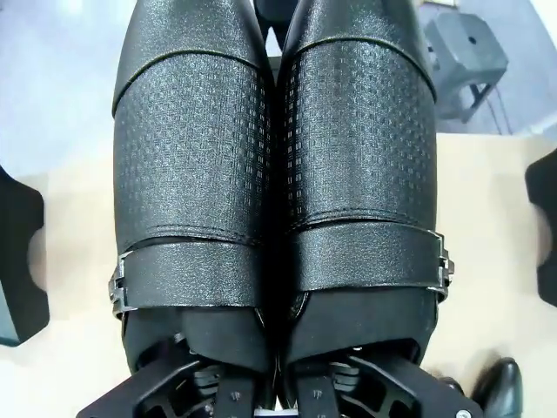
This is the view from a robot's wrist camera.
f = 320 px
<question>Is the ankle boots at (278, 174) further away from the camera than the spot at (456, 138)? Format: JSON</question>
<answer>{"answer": false}</answer>
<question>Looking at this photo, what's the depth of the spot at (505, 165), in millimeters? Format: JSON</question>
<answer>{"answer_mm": 311}</answer>
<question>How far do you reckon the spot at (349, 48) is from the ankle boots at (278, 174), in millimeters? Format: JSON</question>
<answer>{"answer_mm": 53}</answer>
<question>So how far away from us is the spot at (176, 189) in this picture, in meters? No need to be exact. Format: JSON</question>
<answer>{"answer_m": 0.10}</answer>
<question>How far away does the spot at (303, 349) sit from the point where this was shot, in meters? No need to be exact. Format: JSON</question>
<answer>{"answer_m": 0.10}</answer>
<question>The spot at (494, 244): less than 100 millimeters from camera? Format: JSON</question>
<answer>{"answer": false}</answer>
